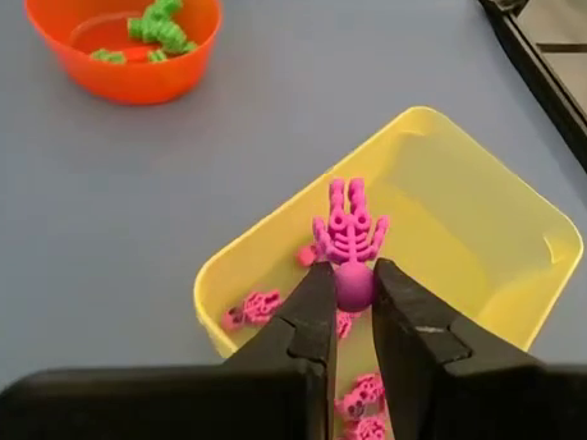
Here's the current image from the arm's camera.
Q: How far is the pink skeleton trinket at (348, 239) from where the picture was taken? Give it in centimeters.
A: Approx. 11.1 cm
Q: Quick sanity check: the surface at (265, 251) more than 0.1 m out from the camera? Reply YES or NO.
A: YES
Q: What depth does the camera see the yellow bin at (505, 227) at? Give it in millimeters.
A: Approx. 254 mm
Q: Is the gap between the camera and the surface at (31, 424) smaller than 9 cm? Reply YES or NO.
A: YES
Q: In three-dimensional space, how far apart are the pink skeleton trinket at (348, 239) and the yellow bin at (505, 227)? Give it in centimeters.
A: Approx. 18.5 cm
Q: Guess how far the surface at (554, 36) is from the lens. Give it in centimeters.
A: Approx. 211.3 cm
